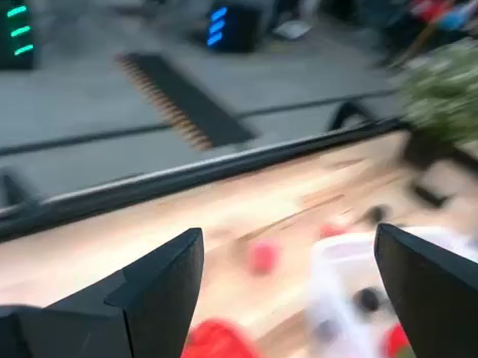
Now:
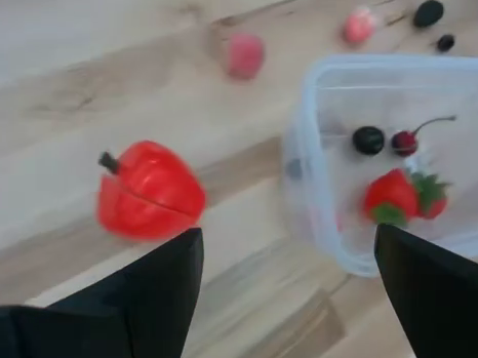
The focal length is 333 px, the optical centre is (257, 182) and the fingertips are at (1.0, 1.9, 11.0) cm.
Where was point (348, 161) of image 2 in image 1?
[361, 317]
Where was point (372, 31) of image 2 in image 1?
[344, 229]
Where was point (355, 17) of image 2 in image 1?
[329, 223]
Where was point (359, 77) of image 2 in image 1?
[349, 248]
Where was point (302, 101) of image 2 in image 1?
[314, 275]
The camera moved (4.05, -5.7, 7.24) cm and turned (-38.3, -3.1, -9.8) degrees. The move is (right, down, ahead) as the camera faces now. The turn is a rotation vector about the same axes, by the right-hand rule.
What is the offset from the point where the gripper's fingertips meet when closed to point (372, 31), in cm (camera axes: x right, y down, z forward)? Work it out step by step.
Match in image 1: (344, 229)
Lens distortion: small
Without the rotation = (344, 229) rotated by (38.3, 3.1, 9.8) degrees = (388, 8)
Parallax in y = 8 - 31 = -23 px
Pixels from centre = 8 - 182 = -174 px
Depth = (focal length * move down - pixels from centre * move ahead) / parallax = (333 * (-5.7) - (-174) * 7.24) / (-23) = (-1898.1 - (-1259.76)) / (-23) = -638.34 / (-23) = 27.8 cm
Right of the camera = (x - centre x) * depth / focal length = (372 - 257) * 27.8 / 333 = 9.6 cm
Down from the camera = (y - centre y) * depth / focal length = (31 - 182) * 27.8 / 333 = -12.6 cm
Offset = (right, down, depth) - fingertips = (9.6, -12.6, 27.8) - (1.0, 1.9, 11.0) = (8.6, -14.5, 16.8) cm
If I closed now, would that point be between the fingertips? no
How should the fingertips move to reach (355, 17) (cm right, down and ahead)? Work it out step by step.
Match in image 1: (329, 223)
Lens distortion: small
Without the rotation = (329, 223) rotated by (38.3, 3.1, 9.8) degrees = (373, -3)
Parallax in y = -3 - 17 = -20 px
Pixels from centre = -3 - 182 = -185 px
Depth = (focal length * move down - pixels from centre * move ahead) / parallax = (333 * (-5.7) - (-185) * 7.24) / (-20) = (-1898.1 - (-1339.4)) / (-20) = -558.7 / (-20) = 27.9 cm
Right of the camera = (x - centre x) * depth / focal length = (355 - 257) * 27.9 / 333 = 8.2 cm
Down from the camera = (y - centre y) * depth / focal length = (17 - 182) * 27.9 / 333 = -13.8 cm
Offset = (right, down, depth) - fingertips = (8.2, -13.8, 27.9) - (1.0, 1.9, 11.0) = (7.2, -15.7, 16.9) cm
If I closed now, would that point be between the fingertips? no
